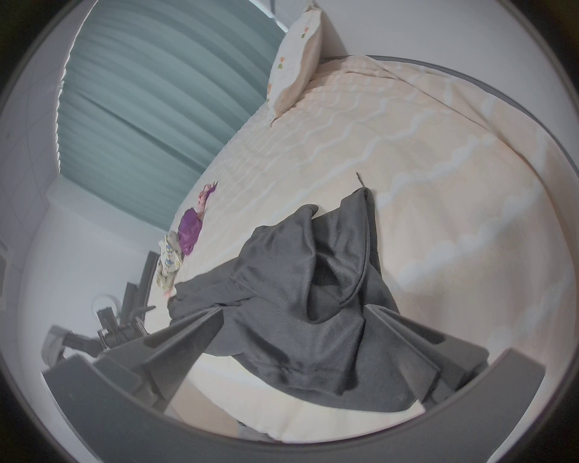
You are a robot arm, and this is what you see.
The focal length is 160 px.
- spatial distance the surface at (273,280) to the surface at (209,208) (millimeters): 512
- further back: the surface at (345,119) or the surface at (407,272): surface at (345,119)
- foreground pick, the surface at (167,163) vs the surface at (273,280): surface at (273,280)
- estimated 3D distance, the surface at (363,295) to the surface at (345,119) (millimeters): 281
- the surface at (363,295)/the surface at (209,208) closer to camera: surface at (363,295)
